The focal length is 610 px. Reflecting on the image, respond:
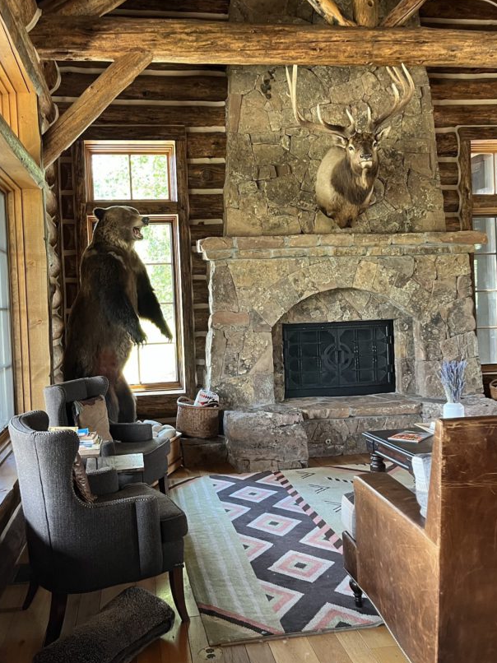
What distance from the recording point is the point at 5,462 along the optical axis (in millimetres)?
3539

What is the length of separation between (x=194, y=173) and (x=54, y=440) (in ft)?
14.1

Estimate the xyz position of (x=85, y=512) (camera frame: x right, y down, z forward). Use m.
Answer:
(-0.70, 0.78, 2.65)

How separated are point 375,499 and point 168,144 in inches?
189

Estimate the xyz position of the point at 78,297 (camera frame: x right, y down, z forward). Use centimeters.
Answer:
(-133, -27, 474)

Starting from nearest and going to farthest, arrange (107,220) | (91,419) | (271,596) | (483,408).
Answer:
(271,596)
(91,419)
(107,220)
(483,408)

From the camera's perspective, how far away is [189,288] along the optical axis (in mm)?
6326

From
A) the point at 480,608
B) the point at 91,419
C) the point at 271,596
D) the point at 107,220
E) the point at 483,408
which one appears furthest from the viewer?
the point at 483,408

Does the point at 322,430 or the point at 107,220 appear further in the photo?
the point at 322,430

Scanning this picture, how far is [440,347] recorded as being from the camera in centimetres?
608

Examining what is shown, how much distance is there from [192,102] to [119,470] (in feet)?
13.8

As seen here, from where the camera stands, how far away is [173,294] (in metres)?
6.43

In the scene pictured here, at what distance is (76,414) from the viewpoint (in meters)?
3.83

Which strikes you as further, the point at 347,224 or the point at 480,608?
the point at 347,224

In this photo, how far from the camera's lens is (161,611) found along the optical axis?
9.16ft

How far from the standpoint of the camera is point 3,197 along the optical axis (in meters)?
4.18

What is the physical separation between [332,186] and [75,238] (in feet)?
8.45

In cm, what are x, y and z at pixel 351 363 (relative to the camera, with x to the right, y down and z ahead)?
(104, 32, 624)

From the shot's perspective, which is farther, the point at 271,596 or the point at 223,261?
the point at 223,261

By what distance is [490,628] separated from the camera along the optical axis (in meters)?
2.06

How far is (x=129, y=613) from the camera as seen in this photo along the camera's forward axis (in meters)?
2.75

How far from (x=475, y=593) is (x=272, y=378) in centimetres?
385

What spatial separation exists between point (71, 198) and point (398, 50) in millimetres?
3339
